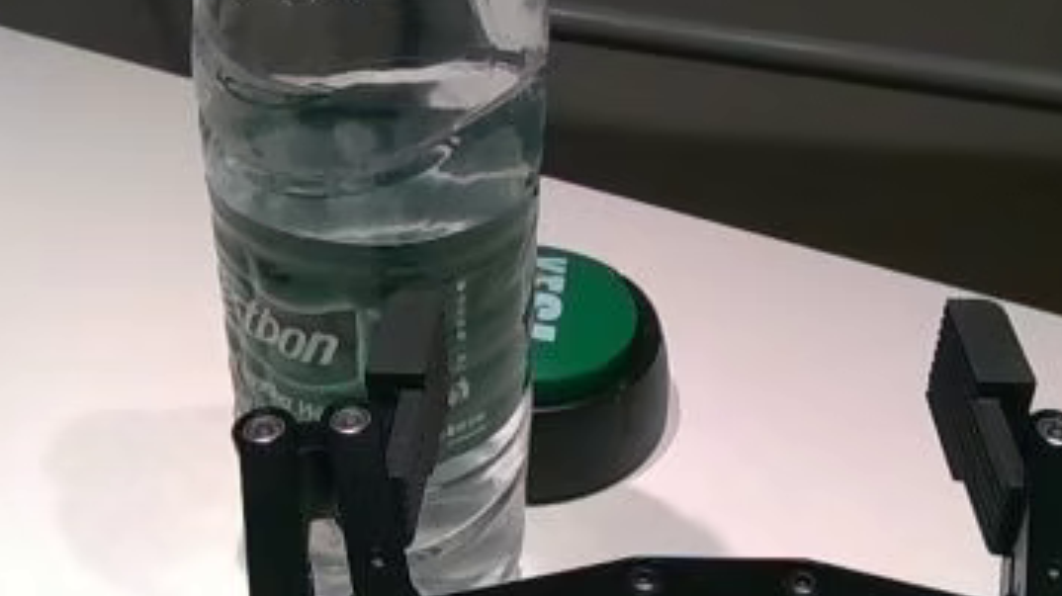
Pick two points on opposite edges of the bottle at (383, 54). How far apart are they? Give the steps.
Physical size ≈ 5.4 cm
Opposite edges: (194, 54), (544, 54)
Size in the image = 544 − 194 = 350 px
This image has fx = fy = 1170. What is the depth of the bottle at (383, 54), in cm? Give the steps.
Depth = focal length × physical size ÷ size in the image = 1170 × 5.4 ÷ 350 = 18.1 cm
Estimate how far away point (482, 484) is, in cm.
22.6
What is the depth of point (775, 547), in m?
0.296
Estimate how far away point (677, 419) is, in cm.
33.5
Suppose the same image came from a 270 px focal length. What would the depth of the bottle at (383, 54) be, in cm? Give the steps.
Depth = focal length × physical size ÷ size in the image = 270 × 5.4 ÷ 350 = 4.2 cm
